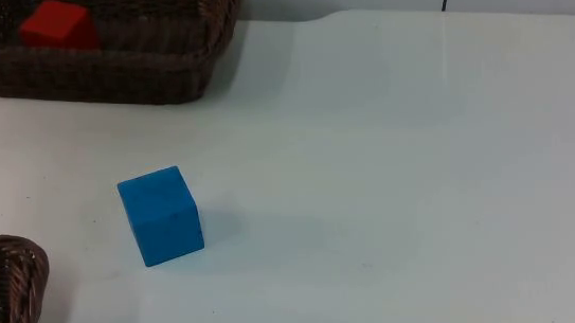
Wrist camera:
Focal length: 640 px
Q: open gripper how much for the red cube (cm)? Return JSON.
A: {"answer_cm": 6.5}
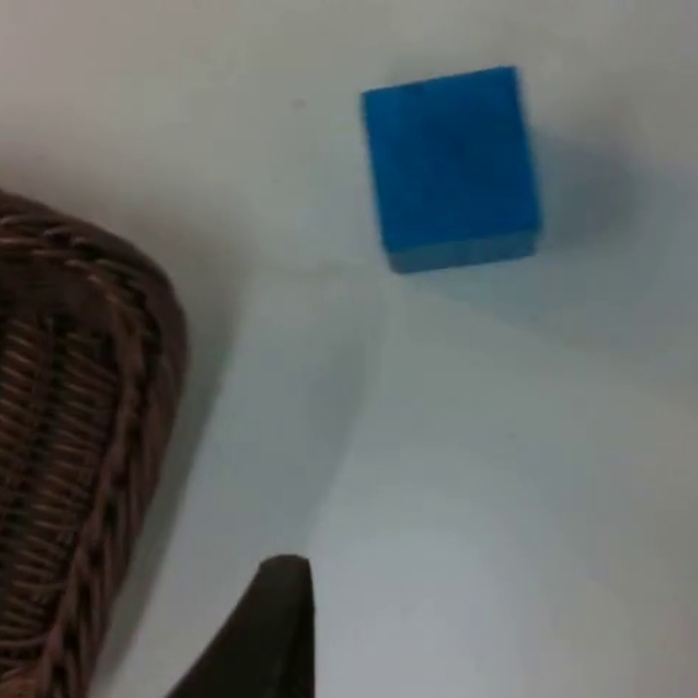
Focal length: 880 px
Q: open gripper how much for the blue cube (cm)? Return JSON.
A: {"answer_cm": 4.8}
